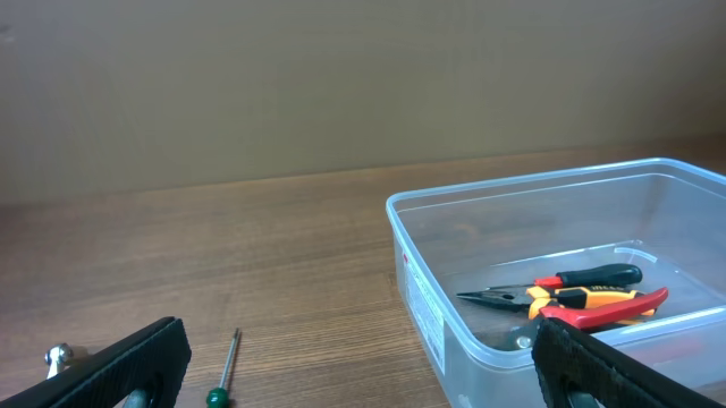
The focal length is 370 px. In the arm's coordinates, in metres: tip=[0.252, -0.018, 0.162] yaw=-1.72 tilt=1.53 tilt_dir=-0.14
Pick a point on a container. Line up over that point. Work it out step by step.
Container: pixel (503, 231)
Where the gripper would land: below the picture
Offset right in the picture ≈ 0.136 m
Offset up in the picture ≈ 0.248 m
Picture right, in the arm's axes = (cos(yaw), sin(yaw)) = (cos(-1.72), sin(-1.72)) = (-0.149, -0.989)
Picture up, in the arm's axes = (-sin(yaw), cos(yaw)) = (0.989, -0.149)
Move = offset right × picture right + offset up × picture up = 0.136 × (-0.149, -0.989) + 0.248 × (0.989, -0.149) = (0.225, -0.171) m
Goal = tip + move = (0.252, -0.018) + (0.225, -0.171) = (0.477, -0.189) m
Length of the move = √(0.225² + (-0.171)²) = 0.283 m
Lined up already (within 0.02 m)? 0.283 ≥ 0.02, so no
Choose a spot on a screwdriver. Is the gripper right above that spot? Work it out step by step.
Screwdriver: pixel (616, 273)
Where the gripper would land: below the picture
Offset right in the picture ≈ 0.229 m
Offset up in the picture ≈ 0.202 m
Picture right, in the arm's axes = (cos(yaw), sin(yaw)) = (cos(-1.72), sin(-1.72)) = (-0.149, -0.989)
Picture up, in the arm's axes = (-sin(yaw), cos(yaw)) = (0.989, -0.149)
Move = offset right × picture right + offset up × picture up = 0.229 × (-0.149, -0.989) + 0.202 × (0.989, -0.149) = (0.166, -0.257) m
Goal = tip + move = (0.252, -0.018) + (0.166, -0.257) = (0.418, -0.275) m
Length of the move = √(0.166² + (-0.257)²) = 0.306 m
Lined up (within 0.02 m)? 0.306 ≥ 0.02, so no
